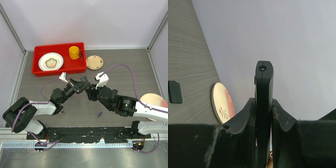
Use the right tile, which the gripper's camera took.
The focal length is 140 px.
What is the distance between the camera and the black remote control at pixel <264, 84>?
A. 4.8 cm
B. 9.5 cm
B
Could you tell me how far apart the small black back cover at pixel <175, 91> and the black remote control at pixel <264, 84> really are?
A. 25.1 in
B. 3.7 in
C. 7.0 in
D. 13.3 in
D
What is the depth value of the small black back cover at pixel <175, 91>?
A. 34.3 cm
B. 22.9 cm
A
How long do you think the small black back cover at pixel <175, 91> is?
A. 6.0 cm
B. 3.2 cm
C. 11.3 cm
A
